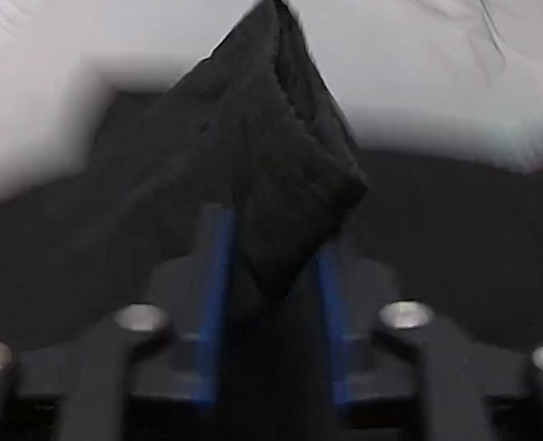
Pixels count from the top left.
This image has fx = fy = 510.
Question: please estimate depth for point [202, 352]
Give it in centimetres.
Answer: Roughly 7.7 centimetres.

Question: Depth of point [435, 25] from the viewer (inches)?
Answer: Roughly 28.8 inches.

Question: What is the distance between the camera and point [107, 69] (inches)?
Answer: Roughly 23.6 inches.

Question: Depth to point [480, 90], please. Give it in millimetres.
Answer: Roughly 608 millimetres.

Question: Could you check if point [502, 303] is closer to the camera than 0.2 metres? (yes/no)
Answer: No.

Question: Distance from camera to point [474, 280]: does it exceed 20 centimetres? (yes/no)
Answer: Yes.

